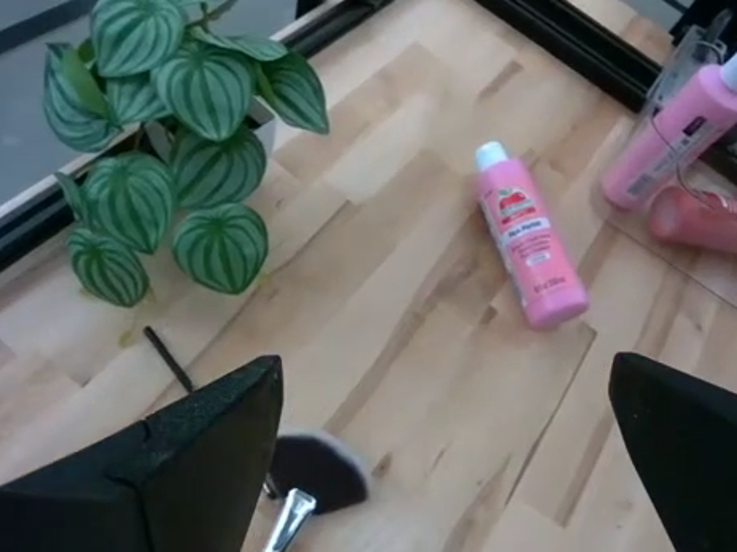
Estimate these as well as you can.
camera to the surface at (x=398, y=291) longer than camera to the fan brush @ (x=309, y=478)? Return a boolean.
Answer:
true
